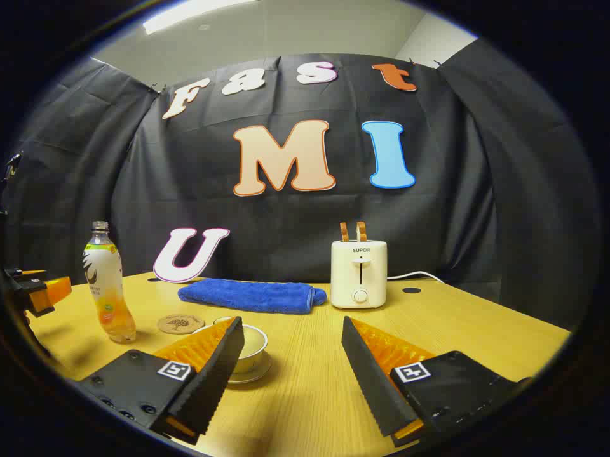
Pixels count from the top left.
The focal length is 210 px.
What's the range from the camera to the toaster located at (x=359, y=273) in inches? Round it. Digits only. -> 17
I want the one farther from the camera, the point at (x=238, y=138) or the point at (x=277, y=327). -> point at (x=238, y=138)
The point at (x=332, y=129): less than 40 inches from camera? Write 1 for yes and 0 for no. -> 1
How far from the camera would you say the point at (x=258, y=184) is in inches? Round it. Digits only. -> 29
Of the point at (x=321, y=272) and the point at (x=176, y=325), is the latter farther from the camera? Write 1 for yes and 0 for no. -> 0
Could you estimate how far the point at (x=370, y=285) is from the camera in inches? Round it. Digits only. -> 16
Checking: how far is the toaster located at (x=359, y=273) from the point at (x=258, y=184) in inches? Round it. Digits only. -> 20
